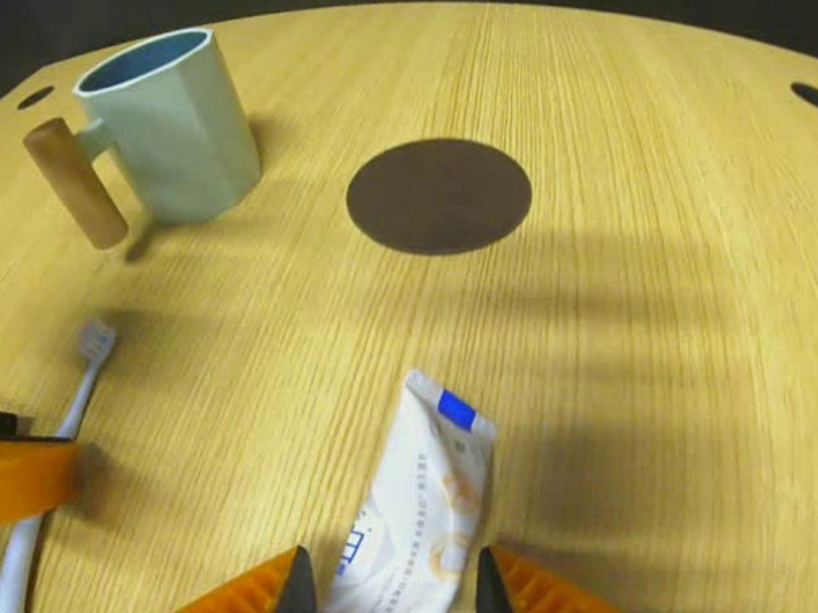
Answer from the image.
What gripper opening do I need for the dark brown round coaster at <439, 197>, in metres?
0.098 metres.

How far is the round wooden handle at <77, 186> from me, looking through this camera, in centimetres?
20.7 centimetres.

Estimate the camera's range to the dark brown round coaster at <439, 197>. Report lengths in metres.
0.260 metres.

